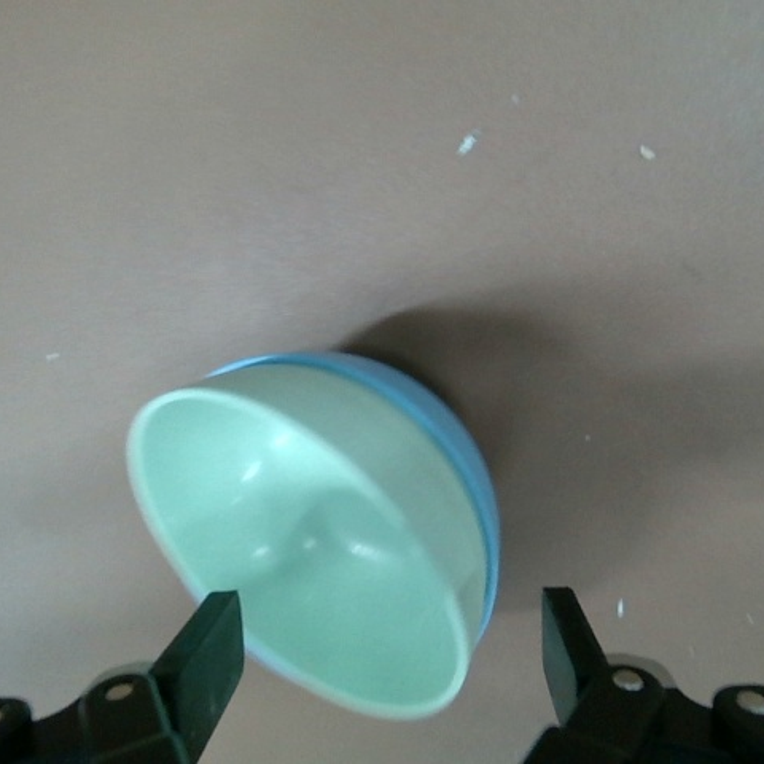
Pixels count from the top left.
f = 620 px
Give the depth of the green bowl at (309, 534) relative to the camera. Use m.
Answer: 0.245 metres
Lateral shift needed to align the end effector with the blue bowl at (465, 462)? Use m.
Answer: 0.021 metres right
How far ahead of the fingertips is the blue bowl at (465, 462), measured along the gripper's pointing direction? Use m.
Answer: 0.030 metres
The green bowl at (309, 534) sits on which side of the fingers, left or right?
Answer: left
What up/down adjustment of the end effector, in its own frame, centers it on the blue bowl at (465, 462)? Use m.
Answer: 0.032 metres up
